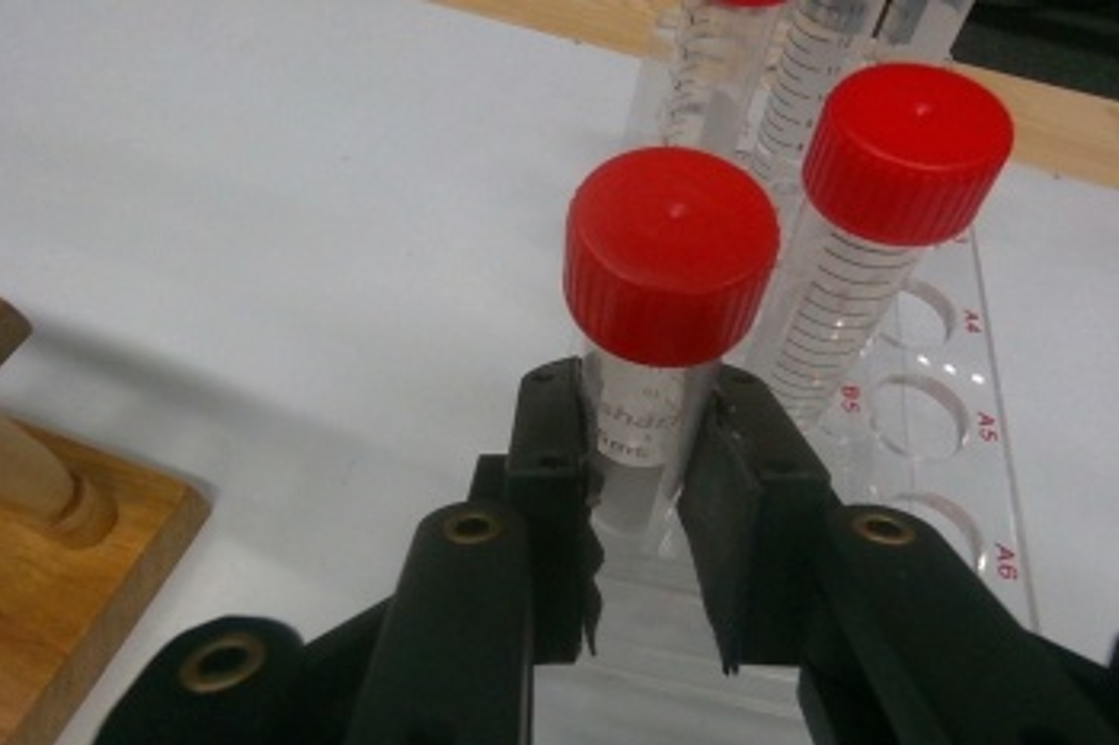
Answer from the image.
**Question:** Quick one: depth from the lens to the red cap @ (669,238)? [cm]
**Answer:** 5.5 cm

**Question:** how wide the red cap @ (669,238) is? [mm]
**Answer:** 17 mm

